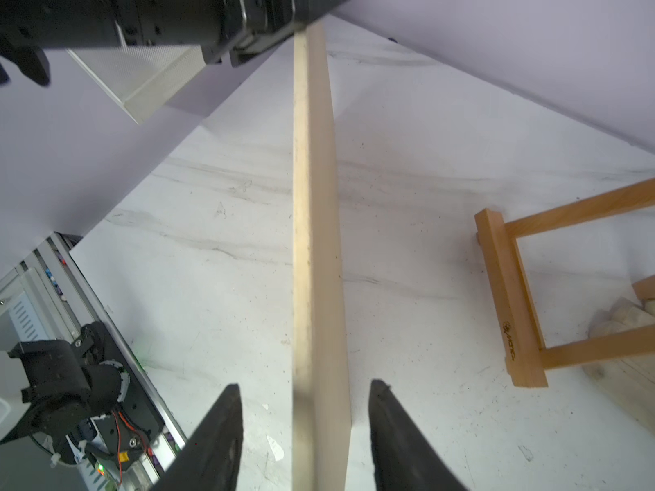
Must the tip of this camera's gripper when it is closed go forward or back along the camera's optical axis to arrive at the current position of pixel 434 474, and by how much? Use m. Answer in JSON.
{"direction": "back", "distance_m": 0.034}

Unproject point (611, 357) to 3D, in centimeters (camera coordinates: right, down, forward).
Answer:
(24.3, 9.0, 26.5)

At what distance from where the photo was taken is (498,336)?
1.229 feet

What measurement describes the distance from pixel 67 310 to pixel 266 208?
0.38 meters

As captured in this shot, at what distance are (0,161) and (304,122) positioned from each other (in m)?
0.54

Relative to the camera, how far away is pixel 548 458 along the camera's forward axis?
330mm

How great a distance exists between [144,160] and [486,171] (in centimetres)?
62.8

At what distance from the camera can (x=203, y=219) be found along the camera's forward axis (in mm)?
461

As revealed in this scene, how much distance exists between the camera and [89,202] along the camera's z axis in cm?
49.4

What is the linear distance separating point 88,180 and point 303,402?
60.4cm

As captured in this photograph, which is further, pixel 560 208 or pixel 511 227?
pixel 511 227

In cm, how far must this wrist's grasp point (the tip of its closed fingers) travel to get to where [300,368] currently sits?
1.0

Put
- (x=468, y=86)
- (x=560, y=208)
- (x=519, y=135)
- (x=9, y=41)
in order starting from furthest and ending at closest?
1. (x=468, y=86)
2. (x=519, y=135)
3. (x=560, y=208)
4. (x=9, y=41)

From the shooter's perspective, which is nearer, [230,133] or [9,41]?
[9,41]

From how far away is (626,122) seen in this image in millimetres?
458

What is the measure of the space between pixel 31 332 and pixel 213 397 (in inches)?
13.65

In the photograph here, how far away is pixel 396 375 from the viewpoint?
0.37 metres

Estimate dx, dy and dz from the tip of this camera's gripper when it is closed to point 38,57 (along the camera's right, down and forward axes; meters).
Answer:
(-0.141, -0.140, 0.031)

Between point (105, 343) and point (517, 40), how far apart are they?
78.2cm

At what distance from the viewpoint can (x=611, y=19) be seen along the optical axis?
15.17 inches

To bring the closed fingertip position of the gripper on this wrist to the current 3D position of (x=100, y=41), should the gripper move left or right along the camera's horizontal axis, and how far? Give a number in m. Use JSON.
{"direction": "left", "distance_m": 0.114}

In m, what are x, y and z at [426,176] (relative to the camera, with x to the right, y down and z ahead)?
(0.155, -0.103, 0.456)

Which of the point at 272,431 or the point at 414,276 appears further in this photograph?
the point at 414,276

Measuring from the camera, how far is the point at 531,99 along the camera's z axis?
50.4 cm

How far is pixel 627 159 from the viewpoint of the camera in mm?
442

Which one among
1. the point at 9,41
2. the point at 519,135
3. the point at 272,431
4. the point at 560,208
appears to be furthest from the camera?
the point at 519,135

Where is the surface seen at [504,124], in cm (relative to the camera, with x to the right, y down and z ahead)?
(28.6, -18.5, 47.7)
